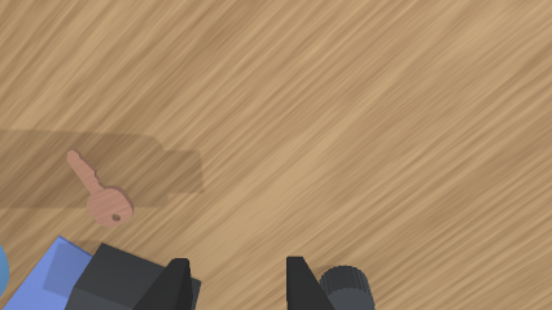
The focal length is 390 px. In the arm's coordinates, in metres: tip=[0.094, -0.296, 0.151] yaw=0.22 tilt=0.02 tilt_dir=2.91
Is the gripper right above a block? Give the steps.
Block: pixel (109, 296)
Where the gripper would land: (250, 178)
Error right in the image ≈ -0.060 m
Error up in the image ≈ -0.040 m
Image right, in the arm's axes = (cos(yaw), sin(yaw)) = (cos(0.22), sin(0.22)) = (0.976, 0.218)
Image up, in the arm's axes = (-sin(yaw), cos(yaw)) = (-0.218, 0.976)
Move = error right × image right + error up × image up = -0.060 × (0.976, 0.218) + (-0.040) × (-0.218, 0.976) = (-0.050, -0.052) m
Goal = tip + move = (0.094, -0.296) + (-0.050, -0.052) = (0.044, -0.348) m
Distance to move = √((-0.050)² + (-0.052)²) = 0.072 m
Lined up (within 0.02 m)? 0.072 ≥ 0.02, so no
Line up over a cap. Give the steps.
Cap: pixel (349, 295)
Where the gripper would land: (250, 178)
Error right in the image ≈ 0.044 m
Error up in the image ≈ -0.053 m
Image right, in the arm's axes = (cos(yaw), sin(yaw)) = (cos(0.22), sin(0.22)) = (0.976, 0.218)
Image up, in the arm's axes = (-sin(yaw), cos(yaw)) = (-0.218, 0.976)
Move = error right × image right + error up × image up = 0.044 × (0.976, 0.218) + (-0.053) × (-0.218, 0.976) = (0.054, -0.042) m
Goal = tip + move = (0.094, -0.296) + (0.054, -0.042) = (0.148, -0.338) m
Distance to move = √(0.054² + (-0.042)²) = 0.068 m
Lined up to begin with (within 0.02 m)? 0.068 ≥ 0.02, so no
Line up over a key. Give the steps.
Key: pixel (101, 195)
Where the gripper would land: (250, 178)
Error right in the image ≈ -0.068 m
Error up in the image ≈ -0.006 m
Image right, in the arm's axes = (cos(yaw), sin(yaw)) = (cos(0.22), sin(0.22)) = (0.976, 0.218)
Image up, in the arm's axes = (-sin(yaw), cos(yaw)) = (-0.218, 0.976)
Move = error right × image right + error up × image up = -0.068 × (0.976, 0.218) + (-0.006) × (-0.218, 0.976) = (-0.065, -0.021) m
Goal = tip + move = (0.094, -0.296) + (-0.065, -0.021) = (0.029, -0.317) m
Distance to move = √((-0.065)² + (-0.021)²) = 0.068 m
Lined up to begin with (within 0.02 m)? 0.068 ≥ 0.02, so no
